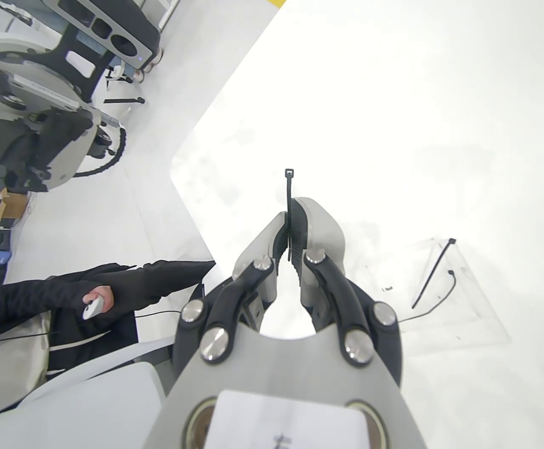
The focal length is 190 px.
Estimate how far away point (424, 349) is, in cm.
20.7
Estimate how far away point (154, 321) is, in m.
1.375
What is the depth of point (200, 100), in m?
1.480
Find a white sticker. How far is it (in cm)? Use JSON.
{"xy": [246, 420], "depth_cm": 4.4}
